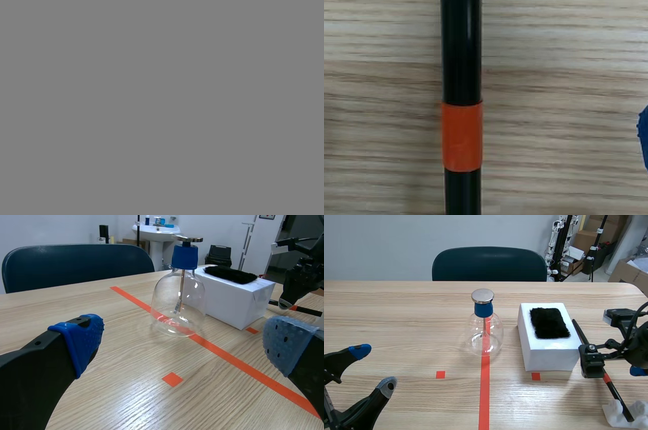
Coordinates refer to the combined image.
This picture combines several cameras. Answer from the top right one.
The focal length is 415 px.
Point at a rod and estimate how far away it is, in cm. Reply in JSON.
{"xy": [459, 5], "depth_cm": 10.3}
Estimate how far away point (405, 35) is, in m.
0.138
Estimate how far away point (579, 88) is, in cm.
14.8
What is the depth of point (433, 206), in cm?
16.6
